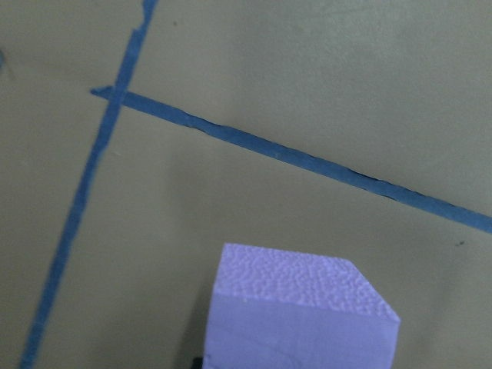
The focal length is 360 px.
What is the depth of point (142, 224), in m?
0.238
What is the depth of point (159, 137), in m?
0.237
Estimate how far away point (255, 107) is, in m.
0.235
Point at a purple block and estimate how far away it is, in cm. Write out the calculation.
Pixel: (289, 310)
Edge pixels: (210, 305), (397, 328)
Size in the image = √((397 - 210)² + (328 - 305)²) = 188 px
Actual size ≈ 6.8 cm
Depth = focal length × actual size / size in the image = 360 × 6.8 / 188 = 13.0 cm
